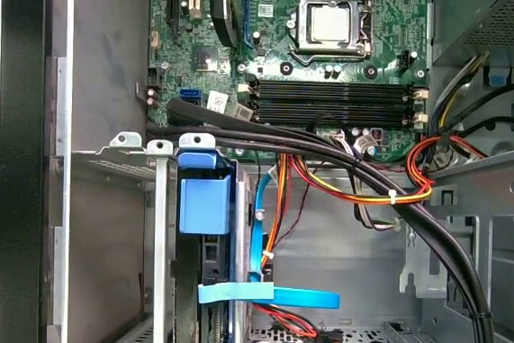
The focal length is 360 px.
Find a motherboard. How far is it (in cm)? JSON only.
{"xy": [294, 62], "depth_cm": 31.1}
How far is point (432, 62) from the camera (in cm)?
32.3
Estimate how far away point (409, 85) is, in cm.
30.1
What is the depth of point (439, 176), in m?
0.275
